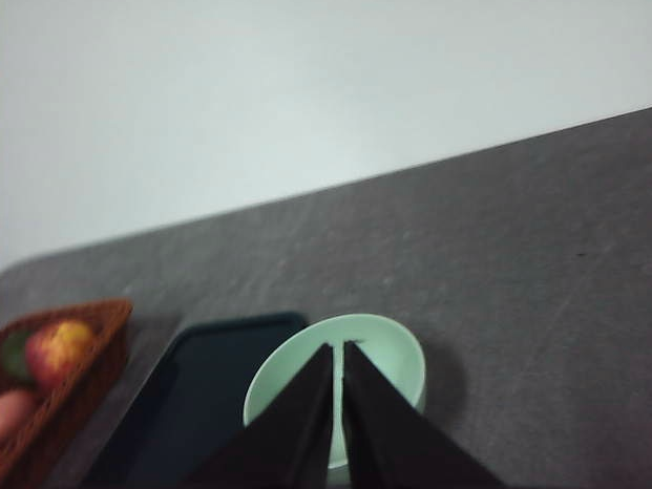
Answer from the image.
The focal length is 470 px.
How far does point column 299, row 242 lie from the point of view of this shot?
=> 650 mm
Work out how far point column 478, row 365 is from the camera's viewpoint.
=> 376 mm
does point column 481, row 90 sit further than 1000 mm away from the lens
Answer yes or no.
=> no
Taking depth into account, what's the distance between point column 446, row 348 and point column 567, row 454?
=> 124 mm
